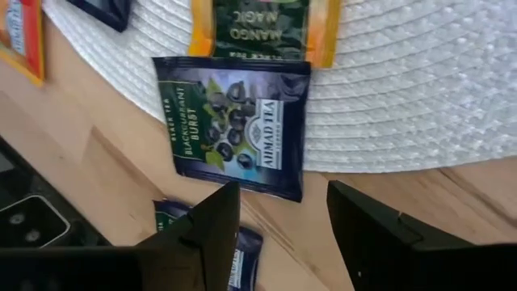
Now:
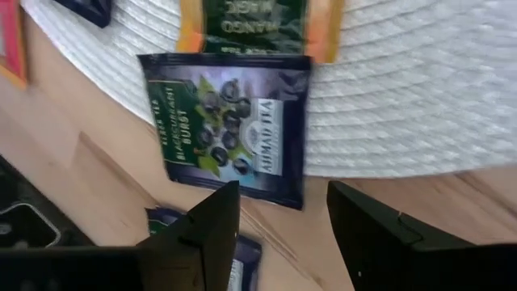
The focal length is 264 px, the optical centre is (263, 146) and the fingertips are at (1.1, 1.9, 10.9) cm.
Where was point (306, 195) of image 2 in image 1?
[305, 188]
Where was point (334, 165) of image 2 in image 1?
[330, 161]
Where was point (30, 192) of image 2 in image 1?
[42, 185]
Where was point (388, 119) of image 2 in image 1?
[379, 120]
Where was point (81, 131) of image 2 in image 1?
[94, 127]
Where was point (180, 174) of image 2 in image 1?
[187, 168]
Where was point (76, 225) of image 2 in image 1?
[84, 216]
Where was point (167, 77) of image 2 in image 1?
[178, 78]
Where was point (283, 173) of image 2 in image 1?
[283, 168]
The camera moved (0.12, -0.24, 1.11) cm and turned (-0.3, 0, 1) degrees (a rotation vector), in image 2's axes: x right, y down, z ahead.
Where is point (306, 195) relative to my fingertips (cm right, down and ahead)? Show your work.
Same point in image 1: (305, 188)
Lens distortion: small
Corrected for the turn = (305, 188) rotated by (0.3, 0, -1) degrees = (306, 186)
Parallax in y = 186 - 195 = -9 px, too small to triangulate
Depth by eye ≈ 12.5 cm
Right of the camera = (x - centre x) · depth / focal length = (306 - 263) · 12.5 / 264 = 2.0 cm
Down from the camera = (y - centre y) · depth / focal length = (195 - 146) · 12.5 / 264 = 2.3 cm
Offset = (right, down, depth) - fingertips = (2.0, 2.3, 12.5) - (1.1, 1.9, 10.9) = (0.9, 0.4, 1.6) cm
Would the fingertips close on that exact spot? maybe
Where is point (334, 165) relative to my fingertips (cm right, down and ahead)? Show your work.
Same point in image 1: (330, 161)
Lens distortion: small
Corrected for the turn = (330, 161) rotated by (0.3, 0, -1) degrees = (330, 158)
Parallax in y = 158 - 165 = -7 px, too small to triangulate
Depth by eye ≈ 11.3 cm
Right of the camera = (x - centre x) · depth / focal length = (334 - 263) · 11.3 / 264 = 3.0 cm
Down from the camera = (y - centre y) · depth / focal length = (165 - 146) · 11.3 / 264 = 0.8 cm
Offset = (right, down, depth) - fingertips = (3.0, 0.8, 11.3) - (1.1, 1.9, 10.9) = (1.9, -1.1, 0.4) cm
Would the fingertips close on that exact spot? maybe
